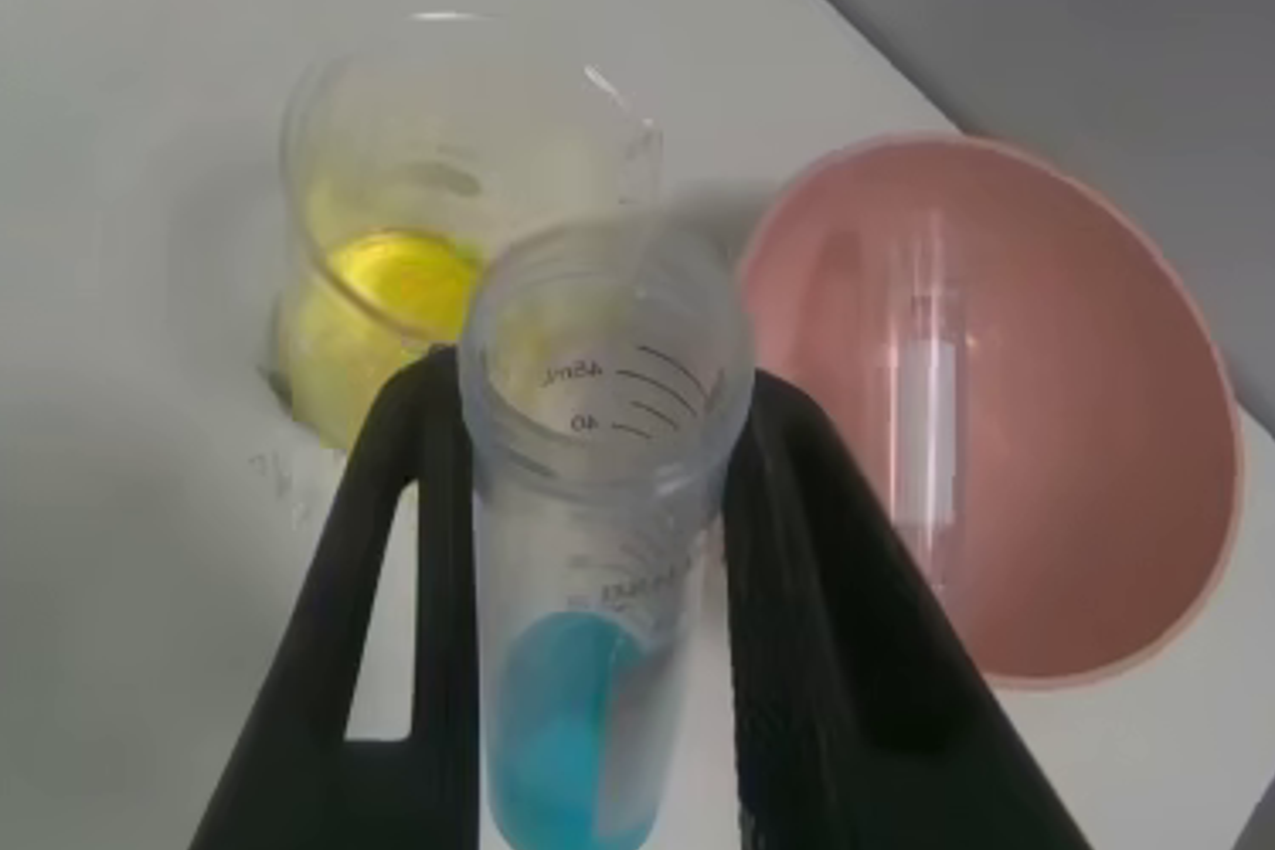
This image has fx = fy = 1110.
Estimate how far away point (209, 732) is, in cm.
28.9
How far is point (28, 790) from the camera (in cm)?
27.5
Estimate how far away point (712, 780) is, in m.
0.315
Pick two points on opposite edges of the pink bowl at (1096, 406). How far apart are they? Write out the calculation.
Actual size ~ 14.9 cm
Edges: (846, 150), (1184, 620)
Size in pixels = sqrt((1184 - 846)**2 + (620 - 150)**2) = 579 px
